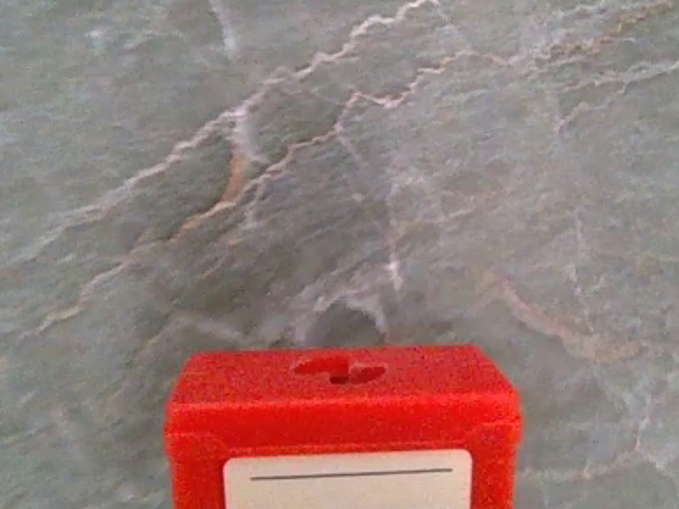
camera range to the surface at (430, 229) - 10.8 cm
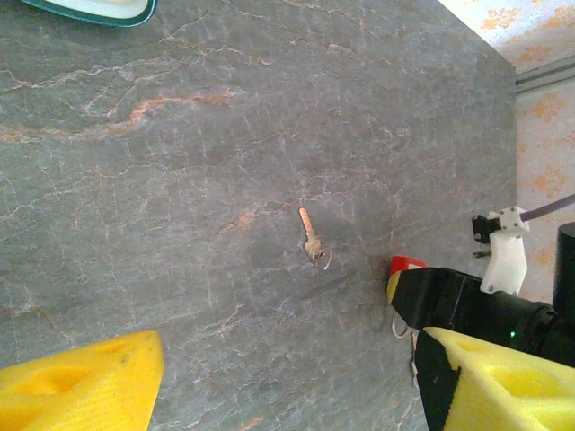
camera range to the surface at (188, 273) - 26.4 cm
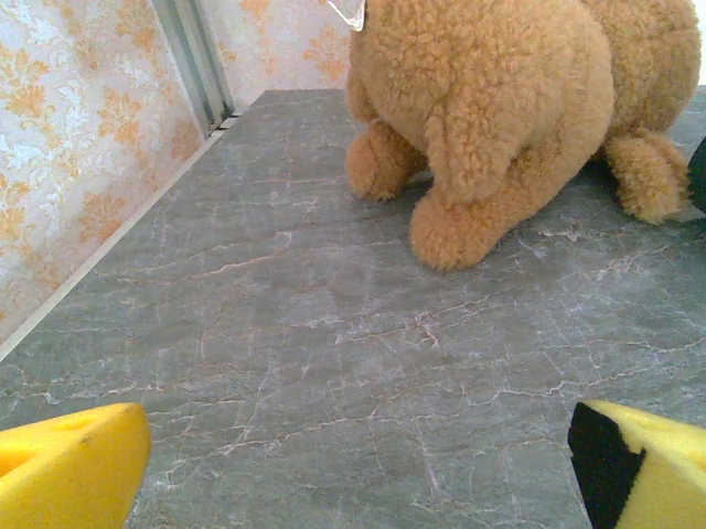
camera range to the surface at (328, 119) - 41.0 cm
